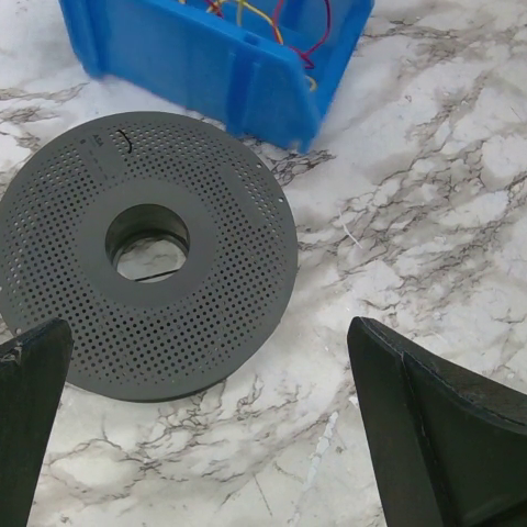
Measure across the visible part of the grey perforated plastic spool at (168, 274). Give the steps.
Real size ≈ 19.7 cm
Edge pixels: (37, 153), (254, 353)
Size in the image = √((254 - 37)² + (353 - 153)²) = 295 px
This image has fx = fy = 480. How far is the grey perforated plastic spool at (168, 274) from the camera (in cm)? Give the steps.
Distance = focal length × real size / size in the image = 480 × 19.7 / 295 = 32.1 cm
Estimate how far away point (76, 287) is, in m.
0.296
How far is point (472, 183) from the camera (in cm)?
43.3
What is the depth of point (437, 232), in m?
0.413
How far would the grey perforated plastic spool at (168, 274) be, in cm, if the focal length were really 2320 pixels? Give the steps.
Distance = focal length × real size / size in the image = 2320 × 19.7 / 295 = 154.9 cm
